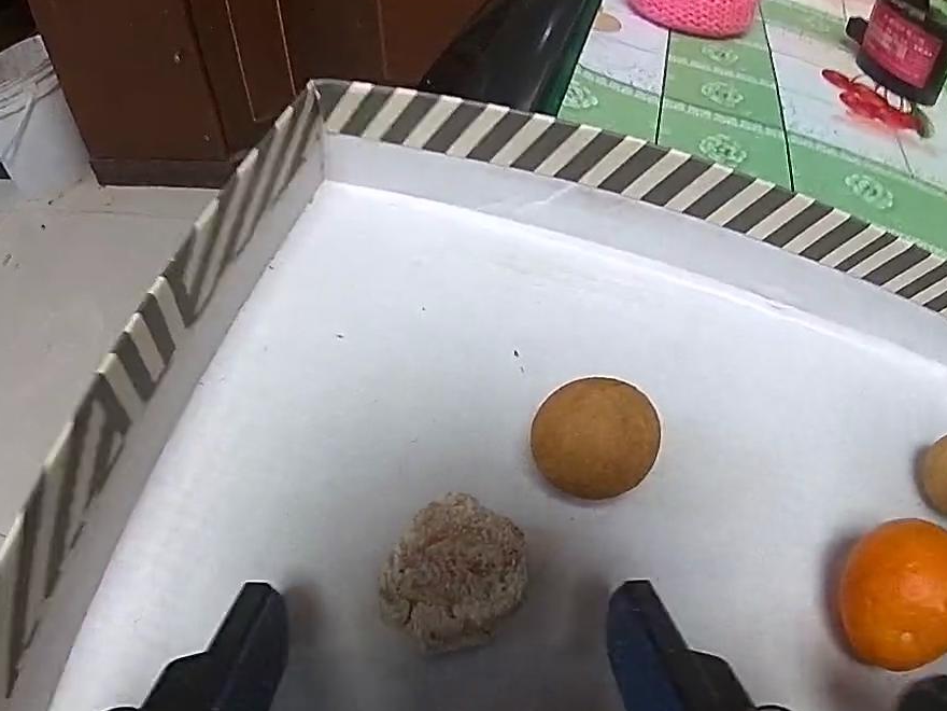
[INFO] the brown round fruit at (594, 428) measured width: 2.8 cm
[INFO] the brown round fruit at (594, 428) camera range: 12.9 cm
